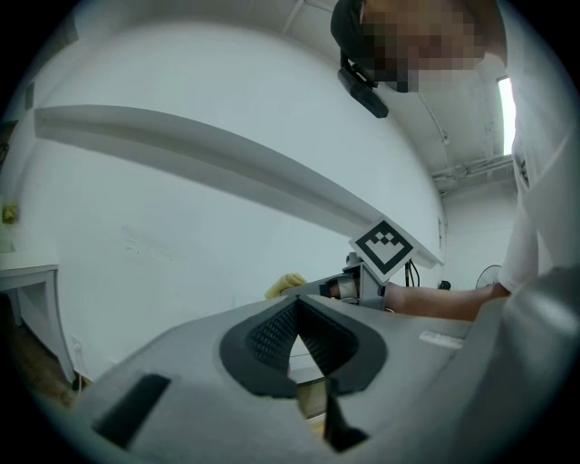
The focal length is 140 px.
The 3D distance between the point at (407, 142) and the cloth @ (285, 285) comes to 93 in.
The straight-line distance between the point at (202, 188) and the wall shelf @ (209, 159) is 5 in.
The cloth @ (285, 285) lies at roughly 8 in from the camera.
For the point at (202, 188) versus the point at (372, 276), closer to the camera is the point at (372, 276).
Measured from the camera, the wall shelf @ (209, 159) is 20 in away.
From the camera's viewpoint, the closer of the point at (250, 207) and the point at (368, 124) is the point at (250, 207).
